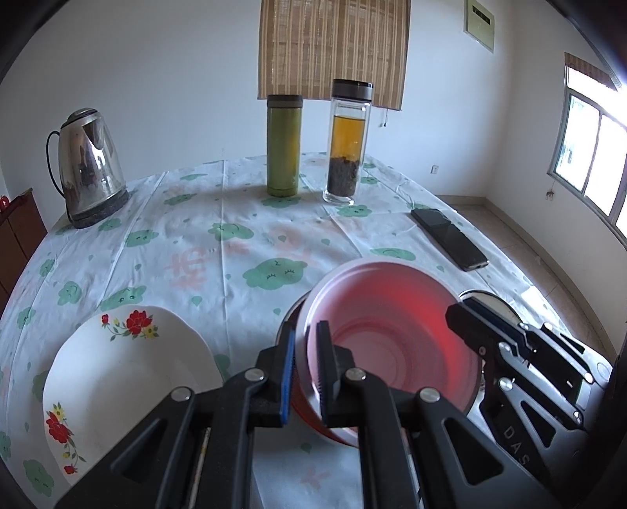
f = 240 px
From where this photo was taken, how far away is point column 381, row 268?
a) 0.66 meters
b) 0.15 meters
c) 0.31 meters
d) 0.07 meters
b)

What's the distance between point column 489, row 319 and point column 405, row 287?
a) 0.06 meters
b) 0.04 meters
c) 0.09 meters
a)

How much is the distance from point column 229, row 109 to point column 473, row 163?
a) 0.64 meters
b) 0.32 meters
c) 2.62 meters
d) 1.30 meters
c)

Point column 489, row 319 is how far from the camera?
a) 0.03 meters
b) 0.11 meters
c) 0.05 meters
d) 0.07 meters
b)

Find the distance between point column 266, row 85 and the camera.
a) 2.64 meters
b) 5.42 meters
c) 1.29 meters
c)

